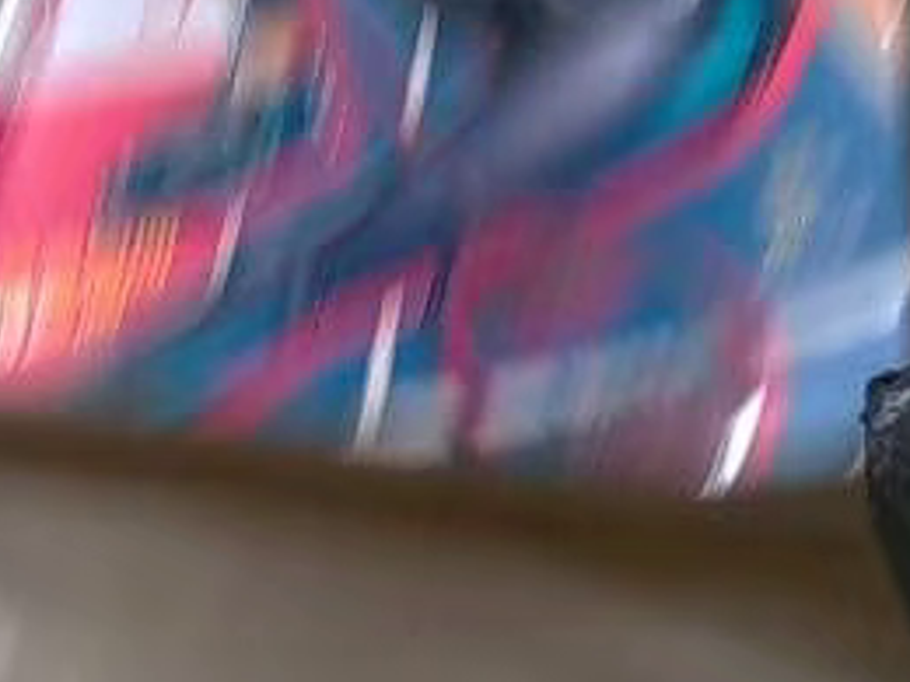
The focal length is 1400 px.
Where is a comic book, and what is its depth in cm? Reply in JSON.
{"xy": [449, 85], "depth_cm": 18.2}
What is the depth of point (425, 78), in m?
0.18
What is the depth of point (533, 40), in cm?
18.3
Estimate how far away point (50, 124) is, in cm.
19.2
